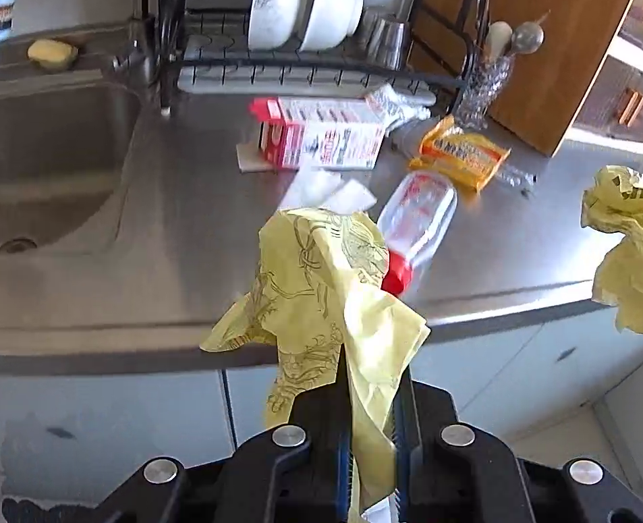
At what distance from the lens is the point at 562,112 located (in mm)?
529

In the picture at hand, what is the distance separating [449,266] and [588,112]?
1.724ft

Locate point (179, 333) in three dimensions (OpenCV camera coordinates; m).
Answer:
(-0.103, 0.052, 0.287)

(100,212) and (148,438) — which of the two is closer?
(100,212)

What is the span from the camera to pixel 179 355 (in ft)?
0.930

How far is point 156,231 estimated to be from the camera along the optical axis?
0.351 metres

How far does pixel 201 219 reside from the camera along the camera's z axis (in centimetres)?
36.8

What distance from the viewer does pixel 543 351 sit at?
529mm

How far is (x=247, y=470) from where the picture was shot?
67 millimetres

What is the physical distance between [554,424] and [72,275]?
4.463 feet

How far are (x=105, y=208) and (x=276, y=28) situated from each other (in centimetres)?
33.9

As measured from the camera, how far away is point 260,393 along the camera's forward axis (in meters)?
0.402

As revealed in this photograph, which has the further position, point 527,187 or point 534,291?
point 527,187

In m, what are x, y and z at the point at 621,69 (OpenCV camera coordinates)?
(0.534, -0.351, 0.549)

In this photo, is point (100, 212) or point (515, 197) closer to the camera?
point (100, 212)

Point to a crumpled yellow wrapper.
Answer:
(320, 303)

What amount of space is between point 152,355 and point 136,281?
65mm

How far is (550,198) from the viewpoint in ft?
1.631
